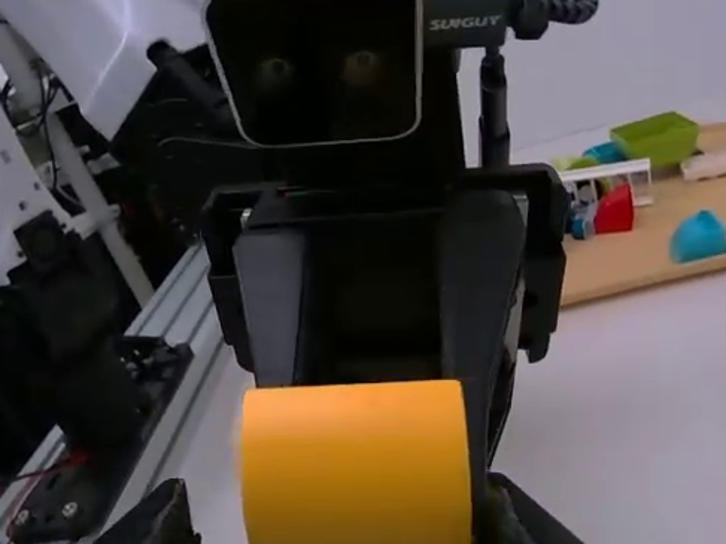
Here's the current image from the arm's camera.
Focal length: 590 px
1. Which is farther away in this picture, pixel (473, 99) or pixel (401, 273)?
Pixel (473, 99).
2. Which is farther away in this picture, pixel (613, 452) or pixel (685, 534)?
Pixel (613, 452).
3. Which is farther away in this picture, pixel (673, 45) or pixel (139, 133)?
Pixel (673, 45).
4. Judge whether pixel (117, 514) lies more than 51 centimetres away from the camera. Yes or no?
No.
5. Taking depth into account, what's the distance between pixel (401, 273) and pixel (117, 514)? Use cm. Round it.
Approximately 33 centimetres.
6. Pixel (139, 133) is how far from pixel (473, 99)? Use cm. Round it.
Approximately 51 centimetres.
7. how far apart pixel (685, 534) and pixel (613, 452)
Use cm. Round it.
Approximately 6 centimetres.
